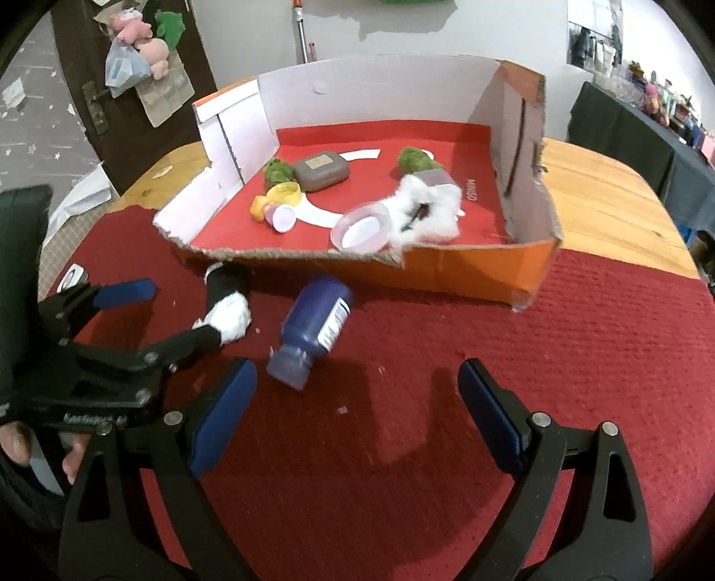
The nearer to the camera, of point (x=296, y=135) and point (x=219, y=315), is point (x=219, y=315).
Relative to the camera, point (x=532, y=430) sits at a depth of 0.062 m.
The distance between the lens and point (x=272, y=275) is 0.184 m.
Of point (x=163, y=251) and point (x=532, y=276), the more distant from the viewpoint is point (x=163, y=251).
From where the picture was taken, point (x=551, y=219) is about 0.106 m away.
